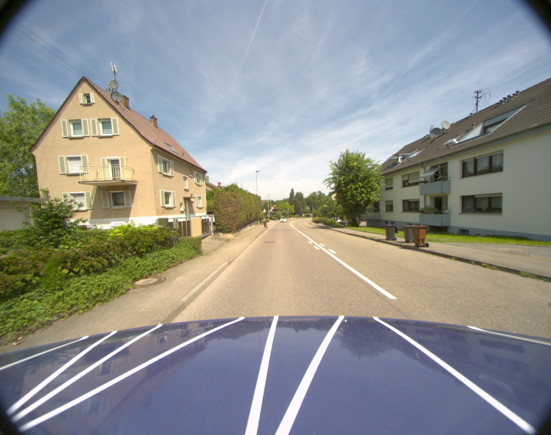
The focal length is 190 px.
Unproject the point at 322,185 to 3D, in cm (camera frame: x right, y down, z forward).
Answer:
(561, -422, 2356)

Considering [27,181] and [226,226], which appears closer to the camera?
[226,226]

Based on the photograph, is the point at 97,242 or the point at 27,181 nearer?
the point at 97,242

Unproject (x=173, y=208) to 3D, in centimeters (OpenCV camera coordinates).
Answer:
(-911, -98, 1706)

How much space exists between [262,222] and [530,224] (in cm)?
3547

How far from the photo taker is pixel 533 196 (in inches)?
413

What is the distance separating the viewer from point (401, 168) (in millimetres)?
20775

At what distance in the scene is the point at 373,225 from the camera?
27370mm

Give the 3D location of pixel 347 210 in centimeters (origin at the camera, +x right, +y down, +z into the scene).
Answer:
(868, -115, 2385)

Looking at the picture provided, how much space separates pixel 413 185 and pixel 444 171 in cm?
310

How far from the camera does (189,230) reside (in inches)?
422

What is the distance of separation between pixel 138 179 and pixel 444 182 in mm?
24291

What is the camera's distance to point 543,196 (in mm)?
10099

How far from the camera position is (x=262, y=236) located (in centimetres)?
1687

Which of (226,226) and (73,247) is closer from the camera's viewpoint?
(73,247)

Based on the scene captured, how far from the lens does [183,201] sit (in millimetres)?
19063

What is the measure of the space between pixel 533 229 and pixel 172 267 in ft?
58.2

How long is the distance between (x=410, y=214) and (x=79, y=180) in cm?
2922

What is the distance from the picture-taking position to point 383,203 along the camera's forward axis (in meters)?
24.6

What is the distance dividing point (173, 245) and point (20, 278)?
4.44 metres

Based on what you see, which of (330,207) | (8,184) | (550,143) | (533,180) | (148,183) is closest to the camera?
(550,143)

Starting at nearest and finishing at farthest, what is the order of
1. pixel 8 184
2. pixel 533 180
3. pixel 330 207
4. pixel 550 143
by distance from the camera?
1. pixel 550 143
2. pixel 533 180
3. pixel 8 184
4. pixel 330 207

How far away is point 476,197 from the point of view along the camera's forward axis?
13472 mm
